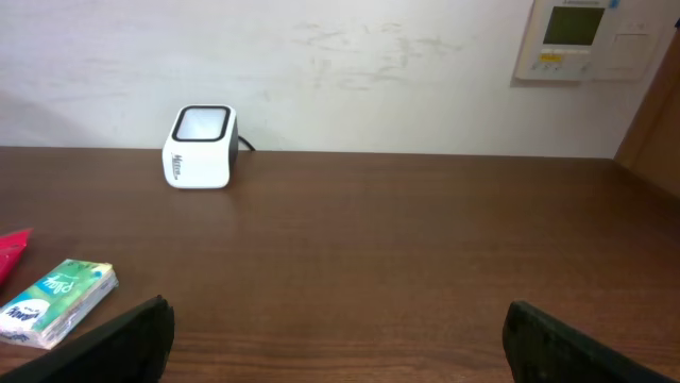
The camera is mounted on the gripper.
Question: What's the z-distance of the green packet at pixel (40, 315) from the camera? Use centimetres. Digits only.
Answer: 26.0

Question: How far do the fingertips need to slide left or right to match up with the green packet at pixel (40, 315)? Use centimetres. Digits only. Use signs: + is right.
Answer: -22.6

